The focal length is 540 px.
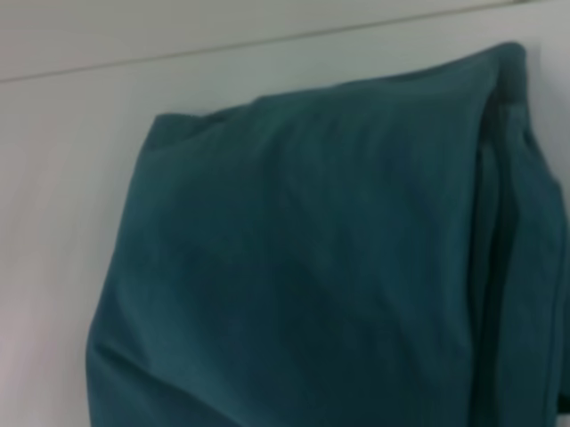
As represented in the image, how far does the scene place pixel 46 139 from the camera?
20.57 inches

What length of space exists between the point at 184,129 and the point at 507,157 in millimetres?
217

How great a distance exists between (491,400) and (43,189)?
0.42m

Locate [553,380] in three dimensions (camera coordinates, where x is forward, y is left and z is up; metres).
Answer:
(0.211, -0.102, -0.064)

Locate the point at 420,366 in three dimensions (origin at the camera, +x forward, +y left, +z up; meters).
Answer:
(0.221, -0.053, -0.062)

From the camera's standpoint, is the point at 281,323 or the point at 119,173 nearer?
the point at 281,323

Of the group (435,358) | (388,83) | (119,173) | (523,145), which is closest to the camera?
(435,358)

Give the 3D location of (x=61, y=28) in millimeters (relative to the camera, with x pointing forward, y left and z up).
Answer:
(586, 246, 202)

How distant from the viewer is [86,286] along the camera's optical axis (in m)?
0.42

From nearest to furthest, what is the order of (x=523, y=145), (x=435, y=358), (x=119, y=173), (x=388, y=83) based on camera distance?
1. (x=435, y=358)
2. (x=523, y=145)
3. (x=388, y=83)
4. (x=119, y=173)

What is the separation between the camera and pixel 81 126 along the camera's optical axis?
0.50 metres

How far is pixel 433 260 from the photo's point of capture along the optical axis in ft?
0.78

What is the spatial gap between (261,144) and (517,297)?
160 mm

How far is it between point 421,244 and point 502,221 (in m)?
0.04

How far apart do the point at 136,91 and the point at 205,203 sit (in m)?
0.23

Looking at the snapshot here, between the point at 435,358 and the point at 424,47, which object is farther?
the point at 424,47

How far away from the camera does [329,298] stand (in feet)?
0.82

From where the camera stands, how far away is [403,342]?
228mm

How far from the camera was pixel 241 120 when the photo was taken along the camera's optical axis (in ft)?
1.11

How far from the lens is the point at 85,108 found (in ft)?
1.66

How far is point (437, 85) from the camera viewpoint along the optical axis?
0.949 feet

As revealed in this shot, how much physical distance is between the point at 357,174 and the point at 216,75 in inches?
8.01

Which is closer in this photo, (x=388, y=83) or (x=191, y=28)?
(x=388, y=83)
